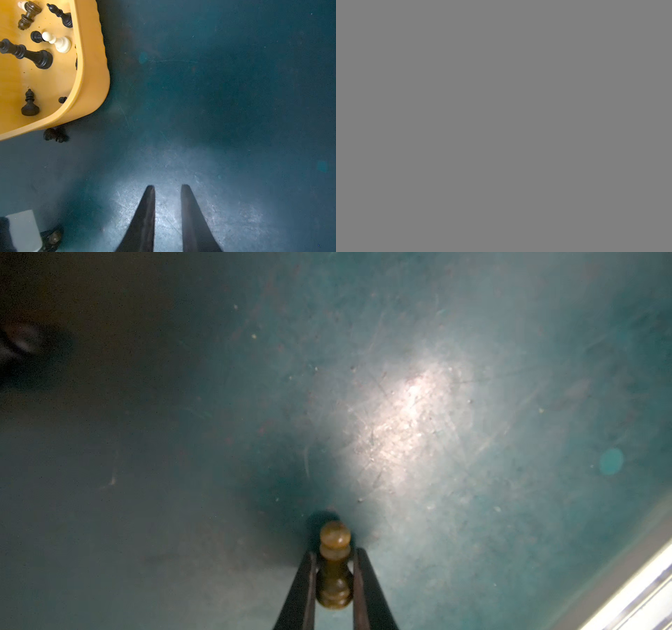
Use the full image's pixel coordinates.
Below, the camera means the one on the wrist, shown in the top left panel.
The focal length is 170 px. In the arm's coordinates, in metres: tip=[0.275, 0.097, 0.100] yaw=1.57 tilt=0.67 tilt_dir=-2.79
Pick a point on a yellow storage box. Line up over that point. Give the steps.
Yellow storage box: pixel (92, 71)
Where the gripper would land: (185, 165)
Offset right in the image ≈ -0.085 m
Offset up in the image ≈ 0.089 m
Image right, in the arm's axes = (cos(yaw), sin(yaw)) = (cos(1.57), sin(1.57)) = (0.001, 1.000)
Image up, in the arm's axes = (-sin(yaw), cos(yaw)) = (-1.000, 0.001)
Move = offset right × image right + offset up × image up = -0.085 × (0.001, 1.000) + 0.089 × (-1.000, 0.001) = (-0.089, -0.085) m
Target = tip + move = (0.275, 0.097) + (-0.089, -0.085) = (0.186, 0.012) m
Length of the move = √((-0.089)² + (-0.085)²) = 0.123 m
Lined up already (within 0.02 m)? 0.123 ≥ 0.02, so no
